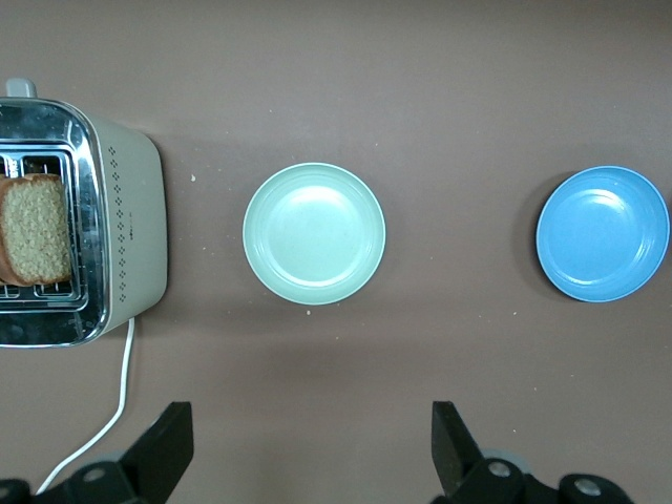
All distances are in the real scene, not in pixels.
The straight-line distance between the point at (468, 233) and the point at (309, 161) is 0.257 metres.
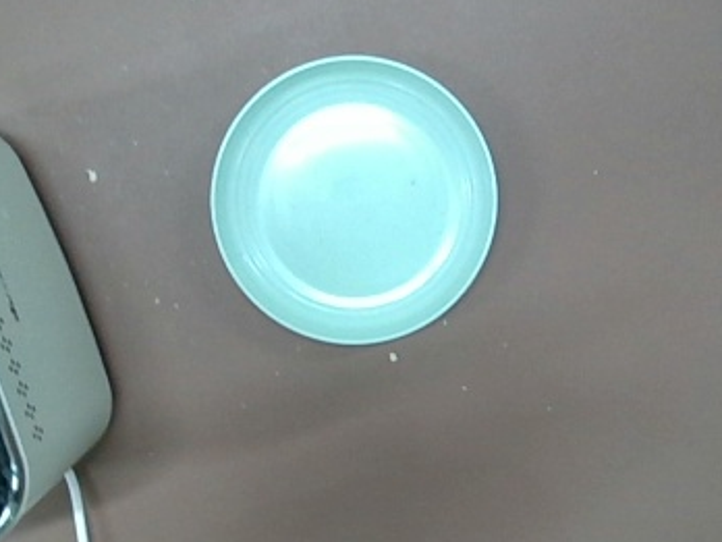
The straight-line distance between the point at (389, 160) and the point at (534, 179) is 0.107 metres.
